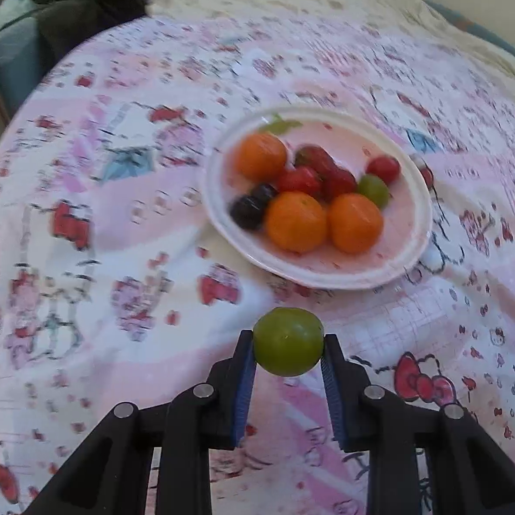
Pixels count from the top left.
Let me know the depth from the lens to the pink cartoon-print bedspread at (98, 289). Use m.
roughly 0.157 m
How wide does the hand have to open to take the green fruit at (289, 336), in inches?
roughly 1.2 in
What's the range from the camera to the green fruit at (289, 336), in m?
roughly 0.107 m
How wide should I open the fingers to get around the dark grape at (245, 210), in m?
roughly 0.026 m
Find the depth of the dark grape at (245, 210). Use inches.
roughly 7.2 in
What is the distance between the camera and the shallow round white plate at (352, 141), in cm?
roughly 24.8 cm
